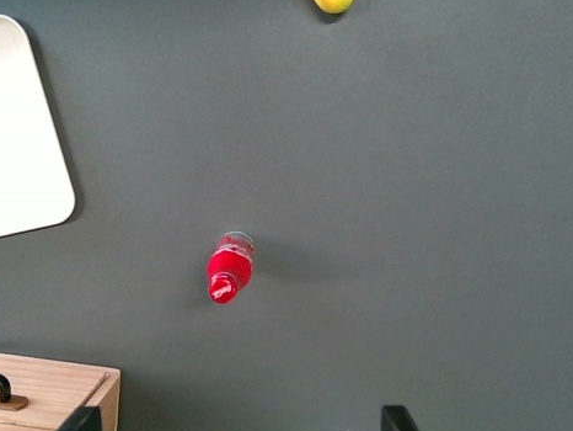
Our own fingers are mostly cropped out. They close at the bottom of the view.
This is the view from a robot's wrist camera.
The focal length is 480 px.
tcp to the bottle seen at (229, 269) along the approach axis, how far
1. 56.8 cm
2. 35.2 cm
2
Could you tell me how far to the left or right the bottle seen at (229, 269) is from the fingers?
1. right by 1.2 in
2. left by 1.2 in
2
